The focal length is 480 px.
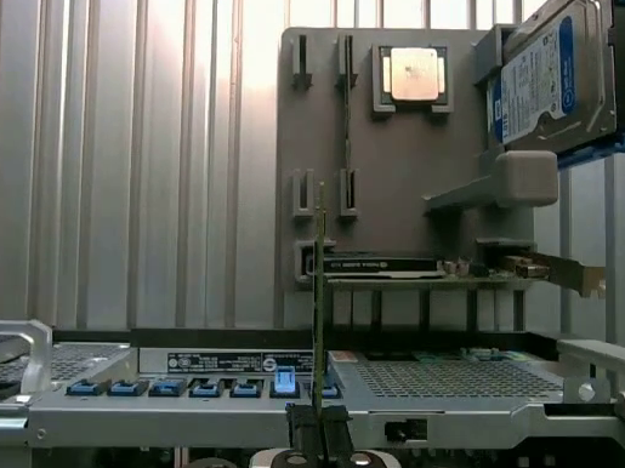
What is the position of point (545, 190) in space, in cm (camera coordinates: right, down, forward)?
(12.4, -2.3, 25.8)

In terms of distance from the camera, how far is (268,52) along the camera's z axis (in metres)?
0.40

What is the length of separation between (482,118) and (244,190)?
0.21 m

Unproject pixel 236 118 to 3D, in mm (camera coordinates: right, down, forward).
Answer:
(-63, -95, 393)

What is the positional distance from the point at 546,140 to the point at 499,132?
66 mm

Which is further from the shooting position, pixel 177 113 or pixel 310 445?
pixel 177 113

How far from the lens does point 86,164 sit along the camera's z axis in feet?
1.25

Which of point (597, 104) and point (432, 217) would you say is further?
point (432, 217)

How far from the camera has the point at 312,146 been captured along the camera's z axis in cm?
39.0

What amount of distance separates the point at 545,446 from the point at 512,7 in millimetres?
363

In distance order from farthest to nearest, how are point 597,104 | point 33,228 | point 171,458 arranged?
point 33,228 > point 171,458 > point 597,104

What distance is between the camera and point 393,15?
40.9 cm

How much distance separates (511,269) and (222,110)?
25.6 centimetres

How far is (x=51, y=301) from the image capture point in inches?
14.63

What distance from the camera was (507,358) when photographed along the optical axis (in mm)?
352

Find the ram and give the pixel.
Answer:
(320, 297)

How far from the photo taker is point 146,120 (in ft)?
1.27

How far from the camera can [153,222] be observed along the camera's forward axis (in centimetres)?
38.2
